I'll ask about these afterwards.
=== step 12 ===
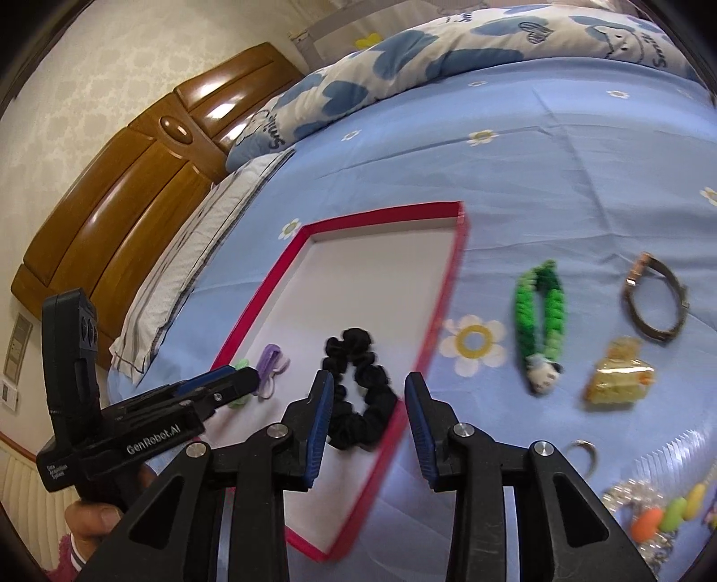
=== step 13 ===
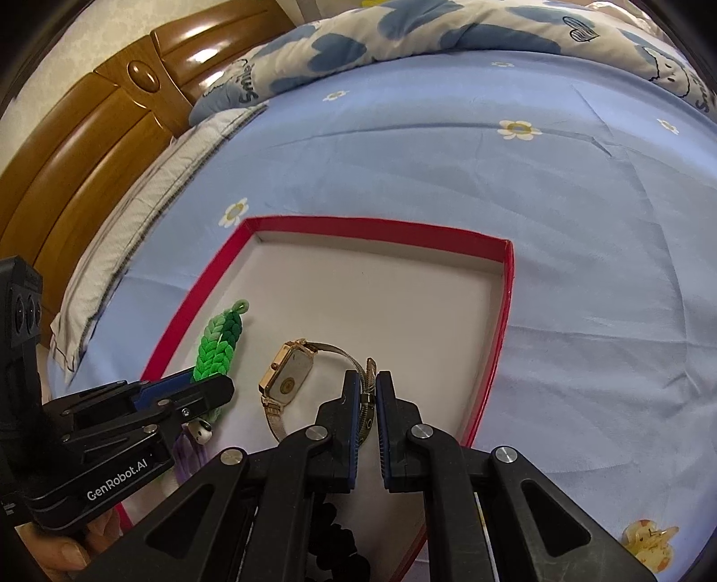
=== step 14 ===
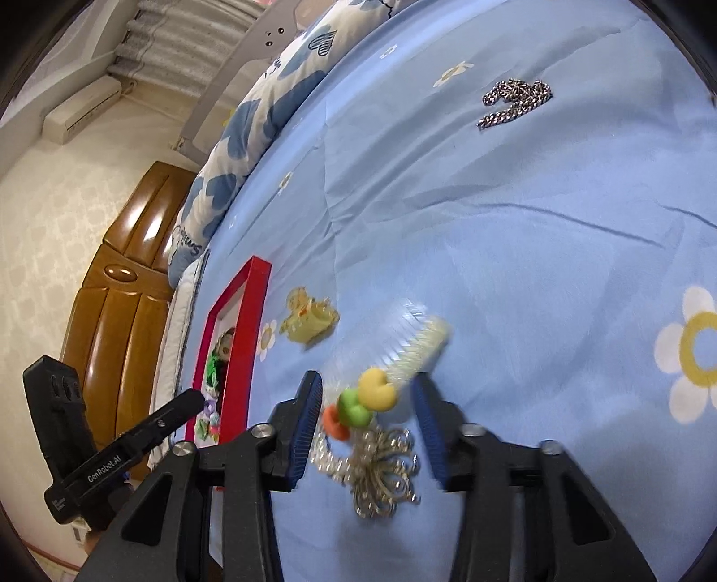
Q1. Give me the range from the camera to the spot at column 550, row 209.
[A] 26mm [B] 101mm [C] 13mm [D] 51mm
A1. B

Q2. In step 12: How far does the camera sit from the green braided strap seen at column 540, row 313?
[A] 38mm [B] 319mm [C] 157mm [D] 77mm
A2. C

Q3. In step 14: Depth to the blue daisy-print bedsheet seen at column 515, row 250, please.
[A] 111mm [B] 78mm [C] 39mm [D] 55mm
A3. A

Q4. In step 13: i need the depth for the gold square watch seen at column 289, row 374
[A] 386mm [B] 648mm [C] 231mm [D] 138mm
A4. D

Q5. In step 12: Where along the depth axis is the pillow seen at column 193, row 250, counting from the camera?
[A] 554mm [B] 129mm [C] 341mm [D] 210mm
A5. A

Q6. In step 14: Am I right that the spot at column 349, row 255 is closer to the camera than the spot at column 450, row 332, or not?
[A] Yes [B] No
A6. B

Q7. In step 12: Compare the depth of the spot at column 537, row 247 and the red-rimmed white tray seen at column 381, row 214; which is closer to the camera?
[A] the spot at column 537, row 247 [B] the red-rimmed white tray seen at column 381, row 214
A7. A

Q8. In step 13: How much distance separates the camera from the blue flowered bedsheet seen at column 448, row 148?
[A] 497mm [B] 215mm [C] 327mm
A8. B

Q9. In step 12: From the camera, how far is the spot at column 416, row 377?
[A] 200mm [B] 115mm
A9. B

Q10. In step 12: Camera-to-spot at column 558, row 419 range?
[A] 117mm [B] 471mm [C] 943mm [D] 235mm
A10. A

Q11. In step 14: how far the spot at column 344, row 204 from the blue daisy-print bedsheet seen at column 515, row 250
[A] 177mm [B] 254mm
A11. A

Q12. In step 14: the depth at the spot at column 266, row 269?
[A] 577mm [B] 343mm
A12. B

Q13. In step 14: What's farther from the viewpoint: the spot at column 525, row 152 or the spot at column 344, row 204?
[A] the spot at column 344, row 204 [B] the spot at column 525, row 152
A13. A

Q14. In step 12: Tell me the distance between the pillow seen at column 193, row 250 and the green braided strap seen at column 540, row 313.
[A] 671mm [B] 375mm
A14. A

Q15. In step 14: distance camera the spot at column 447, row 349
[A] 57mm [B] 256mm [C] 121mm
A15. C

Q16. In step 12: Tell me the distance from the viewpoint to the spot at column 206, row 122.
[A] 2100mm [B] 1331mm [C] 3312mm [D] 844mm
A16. D

